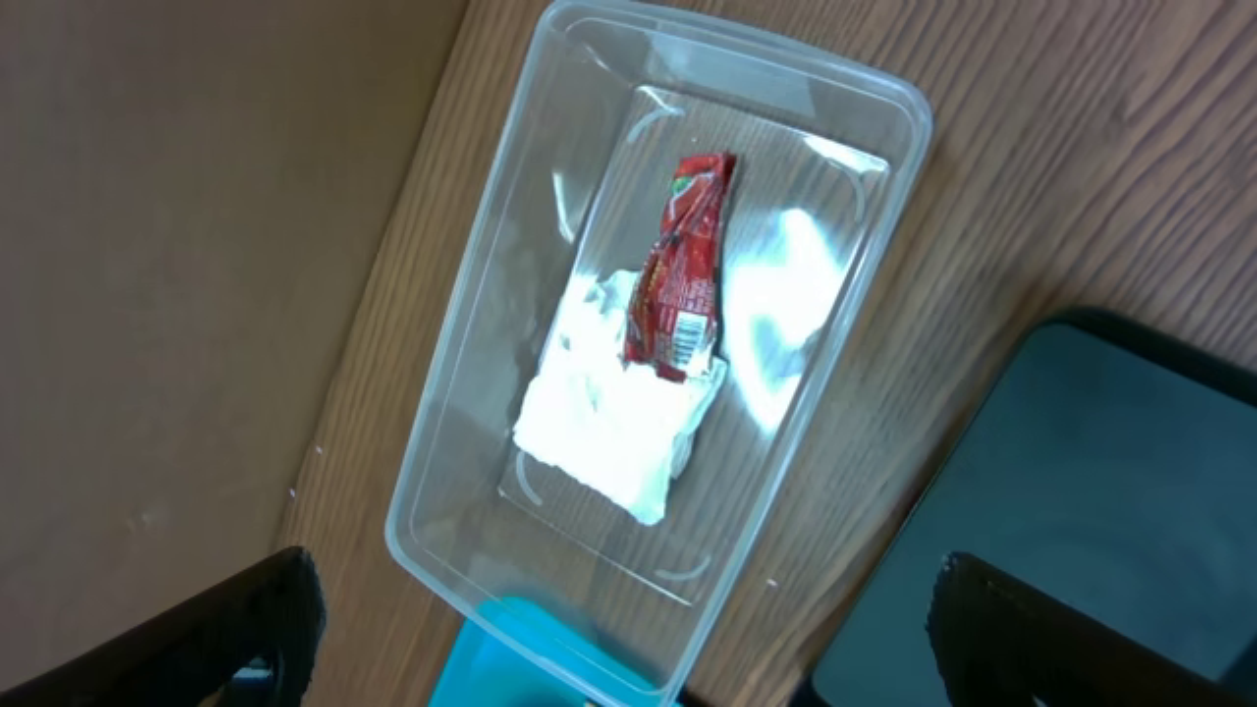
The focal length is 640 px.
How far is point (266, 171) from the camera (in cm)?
36.7
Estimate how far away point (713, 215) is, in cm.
36.5
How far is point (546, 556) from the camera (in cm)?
44.0
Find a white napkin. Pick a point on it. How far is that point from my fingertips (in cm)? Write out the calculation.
Where the fingertips would meet: at (621, 585), depth ≈ 9.5 cm
White napkin: at (609, 419), depth ≈ 40.3 cm
Forward = object depth - fingertip depth = 40.3 - 9.5 = 30.8 cm
Right of the fingertips ≈ -0.8 cm
Down from the fingertips ≈ 0.8 cm
Total distance = sqrt(forward^2 + right^2 + down^2) = sqrt(30.8^2 + (-0.8)^2 + 0.8^2) = 30.8 cm
